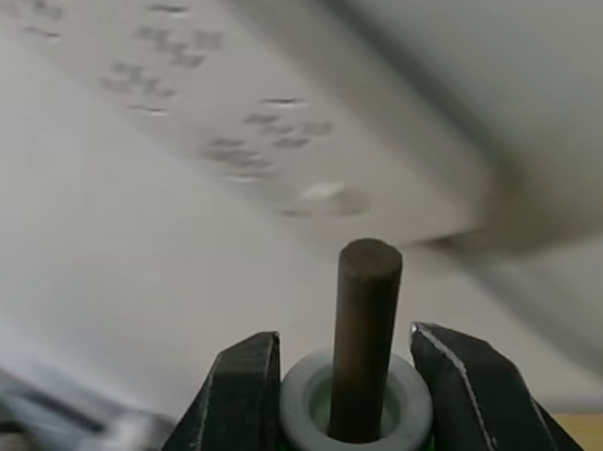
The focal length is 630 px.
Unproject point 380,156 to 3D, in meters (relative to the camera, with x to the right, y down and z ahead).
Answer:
(0.022, -0.019, 0.179)

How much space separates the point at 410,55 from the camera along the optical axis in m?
0.183

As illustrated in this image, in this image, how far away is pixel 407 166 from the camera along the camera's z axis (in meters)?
0.179

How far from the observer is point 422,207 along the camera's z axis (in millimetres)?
193

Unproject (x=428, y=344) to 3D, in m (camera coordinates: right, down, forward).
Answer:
(0.018, 0.017, 0.089)

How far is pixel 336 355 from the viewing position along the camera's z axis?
0.079m

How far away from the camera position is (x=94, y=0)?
16.5cm

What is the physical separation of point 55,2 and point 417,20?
96mm

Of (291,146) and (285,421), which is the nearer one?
(285,421)

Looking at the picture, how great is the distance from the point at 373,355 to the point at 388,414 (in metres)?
0.013

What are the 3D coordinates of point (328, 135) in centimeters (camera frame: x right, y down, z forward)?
(0.8, -2.5, 17.9)

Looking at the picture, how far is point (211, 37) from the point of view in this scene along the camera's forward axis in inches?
6.43

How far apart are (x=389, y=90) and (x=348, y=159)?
23mm

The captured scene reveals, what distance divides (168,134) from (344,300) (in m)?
0.142

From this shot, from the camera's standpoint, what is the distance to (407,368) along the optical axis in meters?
0.086

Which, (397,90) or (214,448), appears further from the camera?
(397,90)

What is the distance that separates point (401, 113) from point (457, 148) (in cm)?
2.3

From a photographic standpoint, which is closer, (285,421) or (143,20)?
(285,421)

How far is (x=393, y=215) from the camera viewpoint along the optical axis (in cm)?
20.1

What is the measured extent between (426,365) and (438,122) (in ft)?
0.355

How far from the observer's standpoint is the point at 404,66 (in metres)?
0.186
